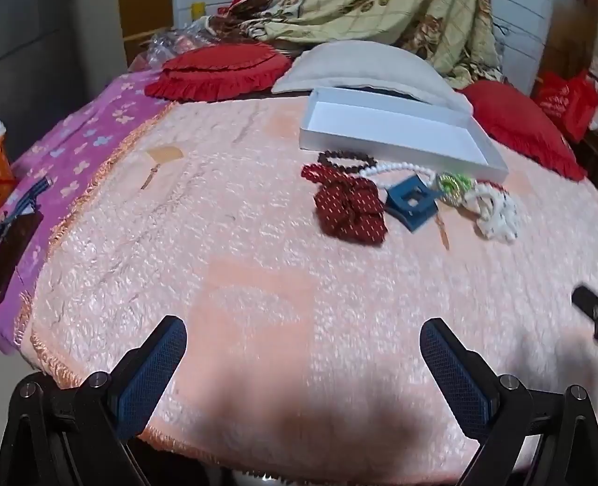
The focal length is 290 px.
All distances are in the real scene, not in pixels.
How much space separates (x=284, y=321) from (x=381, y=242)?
136 millimetres

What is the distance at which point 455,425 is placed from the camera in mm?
176

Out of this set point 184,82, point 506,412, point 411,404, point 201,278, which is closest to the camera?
point 506,412

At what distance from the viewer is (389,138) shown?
1.453 ft

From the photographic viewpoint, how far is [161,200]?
31.5cm

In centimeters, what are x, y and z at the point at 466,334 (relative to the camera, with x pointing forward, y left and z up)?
(23.1, -15.9, -8.7)

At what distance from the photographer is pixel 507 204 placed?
327mm

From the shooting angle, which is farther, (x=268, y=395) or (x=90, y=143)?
(x=90, y=143)

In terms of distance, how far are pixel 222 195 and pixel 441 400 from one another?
12.16 inches

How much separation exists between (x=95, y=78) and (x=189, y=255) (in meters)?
1.758

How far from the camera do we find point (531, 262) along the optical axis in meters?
0.297

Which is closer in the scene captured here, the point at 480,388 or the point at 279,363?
the point at 480,388

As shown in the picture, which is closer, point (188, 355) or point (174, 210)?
point (188, 355)

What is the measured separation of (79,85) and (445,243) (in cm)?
198.5

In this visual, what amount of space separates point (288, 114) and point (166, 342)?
46.2 cm

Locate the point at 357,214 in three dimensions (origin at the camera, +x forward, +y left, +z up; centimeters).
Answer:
(28.7, -5.9, 2.9)

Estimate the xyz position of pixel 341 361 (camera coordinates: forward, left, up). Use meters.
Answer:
(0.214, -0.034, -0.094)

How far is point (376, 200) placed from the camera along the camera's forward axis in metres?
0.300

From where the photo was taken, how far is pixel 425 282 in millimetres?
268

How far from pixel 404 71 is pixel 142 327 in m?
0.615

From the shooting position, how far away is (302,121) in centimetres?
40.1

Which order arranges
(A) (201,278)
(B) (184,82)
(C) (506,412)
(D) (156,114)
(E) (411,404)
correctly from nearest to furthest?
(C) (506,412) → (E) (411,404) → (A) (201,278) → (D) (156,114) → (B) (184,82)

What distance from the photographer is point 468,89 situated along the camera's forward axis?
2.005 feet
